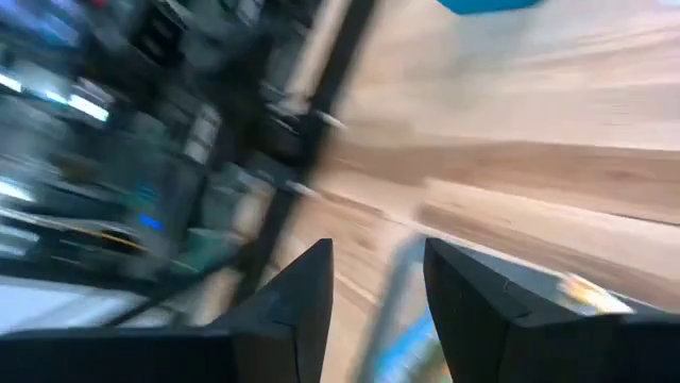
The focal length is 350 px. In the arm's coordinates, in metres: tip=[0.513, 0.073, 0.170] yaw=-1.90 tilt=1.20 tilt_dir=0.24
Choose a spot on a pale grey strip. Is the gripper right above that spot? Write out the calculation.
Pale grey strip: pixel (395, 279)
Where the gripper would land: (605, 314)
Offset right in the picture: about -0.161 m
Offset up in the picture: about 0.059 m
Picture right, in the arm's axes = (cos(yaw), sin(yaw)) = (cos(-1.90), sin(-1.90)) = (-0.323, -0.946)
Picture up, in the arm's axes = (-sin(yaw), cos(yaw)) = (0.946, -0.323)
Move = offset right * picture right + offset up * picture up = -0.161 * (-0.323, -0.946) + 0.059 * (0.946, -0.323) = (0.108, 0.133) m
New position = tip + move = (0.513, 0.073) + (0.108, 0.133) = (0.621, 0.206) m
Distance to move = sqrt(0.108^2 + 0.133^2) = 0.171 m
Lined up (within 0.02 m)? 0.171 >= 0.02, so no
